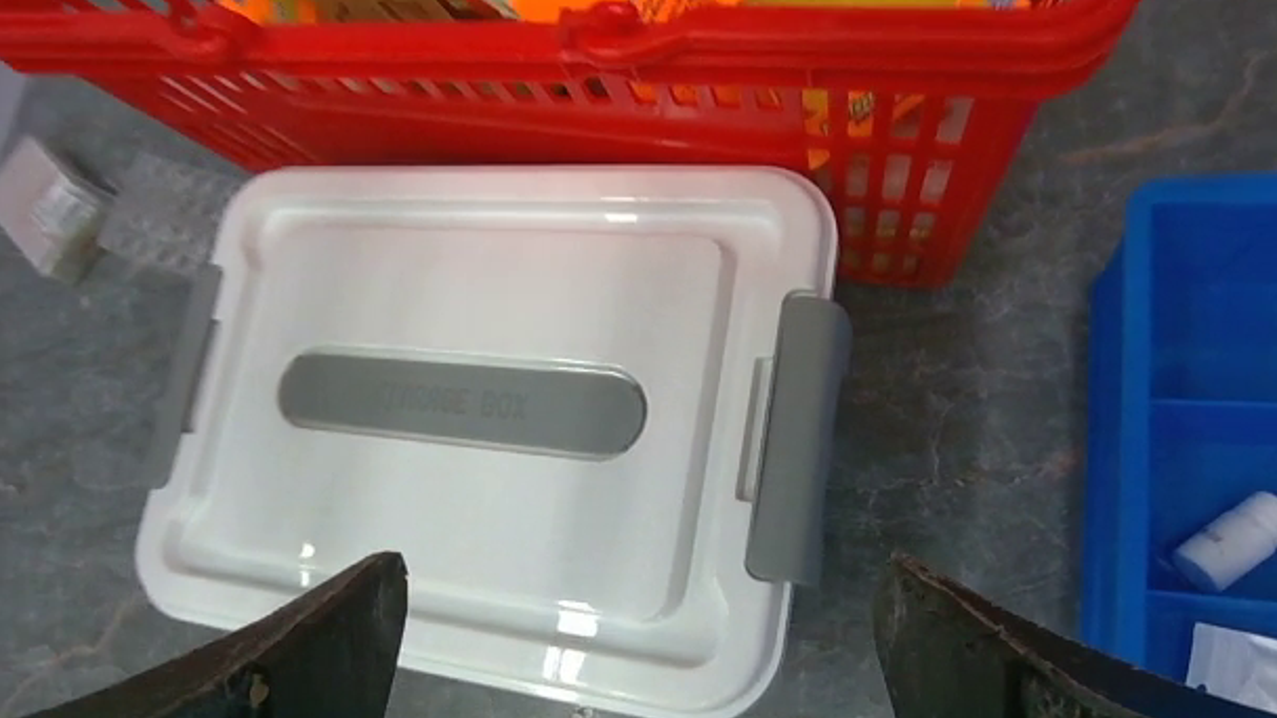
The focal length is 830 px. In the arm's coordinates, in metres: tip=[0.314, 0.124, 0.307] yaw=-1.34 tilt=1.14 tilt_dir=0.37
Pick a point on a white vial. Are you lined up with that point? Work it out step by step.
White vial: at (1265, 523)
Where the gripper would land if it went straight down: (758, 617)
Gap right in the image ≈ 0.205 m
Gap up in the image ≈ 0.041 m
Image right, in the arm's axes = (cos(yaw), sin(yaw)) = (cos(-1.34), sin(-1.34)) = (0.229, -0.973)
Image up, in the arm's axes = (-sin(yaw), cos(yaw)) = (0.973, 0.229)
Move = gap right × image right + gap up × image up = 0.205 × (0.229, -0.973) + 0.041 × (0.973, 0.229) = (0.087, -0.190) m
Target = tip + move = (0.314, 0.124) + (0.087, -0.190) = (0.401, -0.066) m
Distance to move = √(0.087² + (-0.190)²) = 0.209 m
Lined up (within 0.02 m)? 0.209 ≥ 0.02, so no
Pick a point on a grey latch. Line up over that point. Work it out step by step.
Grey latch: at (784, 551)
Where the gripper would land if it went straight down: (758, 617)
Gap right in the image ≈ 0.011 m
Gap up in the image ≈ 0.023 m
Image right, in the arm's axes = (cos(yaw), sin(yaw)) = (cos(-1.34), sin(-1.34)) = (0.229, -0.973)
Image up, in the arm's axes = (-sin(yaw), cos(yaw)) = (0.973, 0.229)
Move = gap right × image right + gap up × image up = 0.011 × (0.229, -0.973) + 0.023 × (0.973, 0.229) = (0.025, -0.005) m
Target = tip + move = (0.314, 0.124) + (0.025, -0.005) = (0.339, 0.119) m
Distance to move = √(0.025² + (-0.005)²) = 0.025 m
Lined up before moving (within 0.02 m)? 0.025 ≥ 0.02, so no
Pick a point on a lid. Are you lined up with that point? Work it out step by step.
Lid: at (551, 383)
Where the gripper would land if it went straight down: (758, 617)
Gap right in the image ≈ -0.077 m
Gap up in the image ≈ 0.093 m
Image right, in the arm's axes = (cos(yaw), sin(yaw)) = (cos(-1.34), sin(-1.34)) = (0.229, -0.973)
Image up, in the arm's axes = (-sin(yaw), cos(yaw)) = (0.973, 0.229)
Move = gap right × image right + gap up × image up = -0.077 × (0.229, -0.973) + 0.093 × (0.973, 0.229) = (0.073, 0.096) m
Target = tip + move = (0.314, 0.124) + (0.073, 0.096) = (0.387, 0.220) m
Distance to move = √(0.073² + 0.096²) = 0.121 m
Lined up (within 0.02 m)? 0.121 ≥ 0.02, so no
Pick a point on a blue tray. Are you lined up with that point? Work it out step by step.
Blue tray: at (1208, 294)
Where the gripper would land if it went straight down: (758, 617)
Gap right in the image ≈ 0.208 m
Gap up in the image ≈ 0.159 m
Image right, in the arm's axes = (cos(yaw), sin(yaw)) = (cos(-1.34), sin(-1.34)) = (0.229, -0.973)
Image up, in the arm's axes = (-sin(yaw), cos(yaw)) = (0.973, 0.229)
Move = gap right × image right + gap up × image up = 0.208 × (0.229, -0.973) + 0.159 × (0.973, 0.229) = (0.202, -0.166) m
Target = tip + move = (0.314, 0.124) + (0.202, -0.166) = (0.516, -0.042) m
Distance to move = √(0.202² + (-0.166)²) = 0.261 m
Lined up (within 0.02 m)? 0.261 ≥ 0.02, so no
